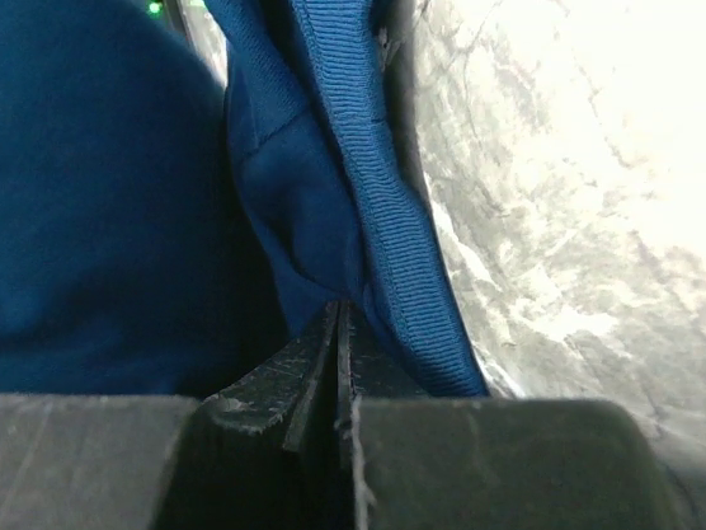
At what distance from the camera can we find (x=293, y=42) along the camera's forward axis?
0.363 feet

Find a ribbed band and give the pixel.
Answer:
(386,203)

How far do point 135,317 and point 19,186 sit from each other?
3.7 cm

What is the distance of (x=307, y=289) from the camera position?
0.136 meters

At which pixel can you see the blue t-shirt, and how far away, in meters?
(69,178), 0.110 meters

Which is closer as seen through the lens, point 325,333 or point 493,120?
point 493,120

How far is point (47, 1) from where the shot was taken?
0.360 feet

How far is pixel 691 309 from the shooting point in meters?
0.047

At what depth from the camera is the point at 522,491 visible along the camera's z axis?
1.21 inches

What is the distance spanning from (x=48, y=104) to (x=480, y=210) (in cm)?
9.7

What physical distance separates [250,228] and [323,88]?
60 millimetres

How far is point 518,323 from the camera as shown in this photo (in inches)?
2.96

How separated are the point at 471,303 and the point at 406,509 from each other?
0.060 m

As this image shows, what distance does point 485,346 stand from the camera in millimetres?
86

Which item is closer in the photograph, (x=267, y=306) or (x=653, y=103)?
(x=653, y=103)

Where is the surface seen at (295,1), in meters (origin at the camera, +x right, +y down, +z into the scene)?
(-0.011, -0.050, 0.093)

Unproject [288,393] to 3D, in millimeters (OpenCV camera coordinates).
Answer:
(-11, 21, 83)

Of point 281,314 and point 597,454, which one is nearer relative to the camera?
point 597,454

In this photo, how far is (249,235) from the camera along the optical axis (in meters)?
0.144
